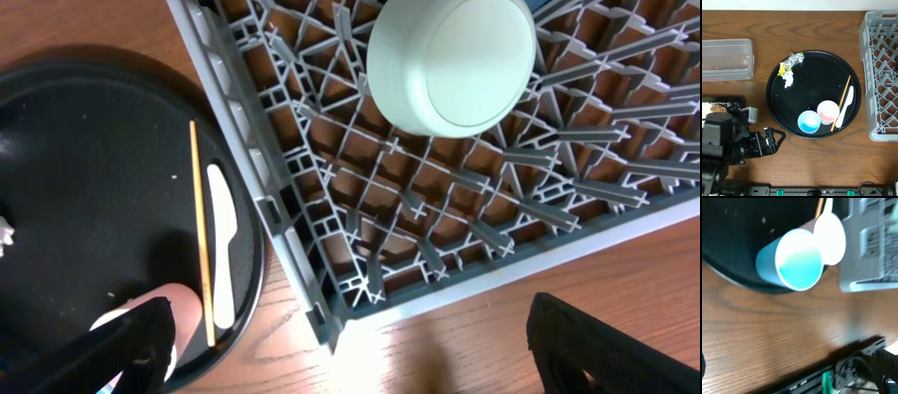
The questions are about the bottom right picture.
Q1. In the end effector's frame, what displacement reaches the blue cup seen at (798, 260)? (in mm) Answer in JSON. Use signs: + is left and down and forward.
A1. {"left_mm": -16, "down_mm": -2, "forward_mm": 196}

